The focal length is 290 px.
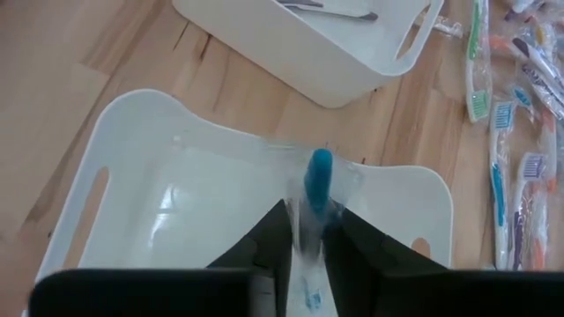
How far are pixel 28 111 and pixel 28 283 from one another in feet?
0.367

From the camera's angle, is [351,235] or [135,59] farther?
[135,59]

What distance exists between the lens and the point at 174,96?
0.219 m

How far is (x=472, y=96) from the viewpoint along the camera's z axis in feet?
0.953

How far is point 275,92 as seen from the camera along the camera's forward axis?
0.241 metres

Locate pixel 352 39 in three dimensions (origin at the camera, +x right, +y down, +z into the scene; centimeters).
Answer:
(6.4, -11.4, 26.6)

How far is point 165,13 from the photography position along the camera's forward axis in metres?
0.229

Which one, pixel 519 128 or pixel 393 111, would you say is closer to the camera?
pixel 393 111

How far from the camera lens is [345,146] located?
0.816ft

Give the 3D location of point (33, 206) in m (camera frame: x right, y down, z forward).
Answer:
(-0.162, 0.029, 0.183)

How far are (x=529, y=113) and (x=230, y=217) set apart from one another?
33.1cm

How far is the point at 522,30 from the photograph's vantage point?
0.317m

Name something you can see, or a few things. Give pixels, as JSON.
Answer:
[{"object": "clear wrapper", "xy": [317, 181]}]

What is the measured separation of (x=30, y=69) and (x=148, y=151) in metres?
0.107

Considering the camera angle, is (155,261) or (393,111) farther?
(393,111)

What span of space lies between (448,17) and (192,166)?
31.2 cm

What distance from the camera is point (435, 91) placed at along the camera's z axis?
0.286 meters

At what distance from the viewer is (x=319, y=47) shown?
177 millimetres
